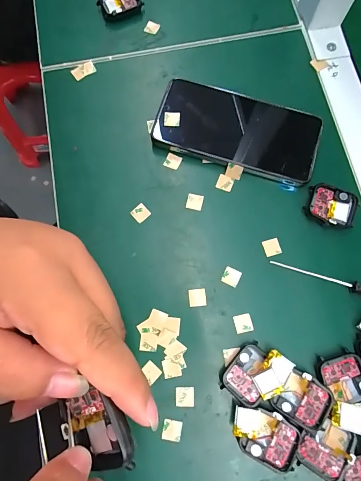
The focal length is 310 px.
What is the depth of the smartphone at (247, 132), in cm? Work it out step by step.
Opposite edges: (158, 108), (317, 154)
Physical size across the line of sight ≈ 16.7 cm
Size in the image = √((317 - 158)² + (154 - 108)²) = 166 px
Distance from the camera = focal length × physical size / size in the image = 310 × 16.7 / 166 = 31.2 cm
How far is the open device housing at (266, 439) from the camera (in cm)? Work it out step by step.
Opposite edges: (232, 431), (297, 447)
Physical size across the line of sight ≈ 5.4 cm
Size in the image = √((297 - 232)² + (447 - 431)²) = 67 px
Distance from the camera = focal length × physical size / size in the image = 310 × 5.4 / 67 = 25.0 cm
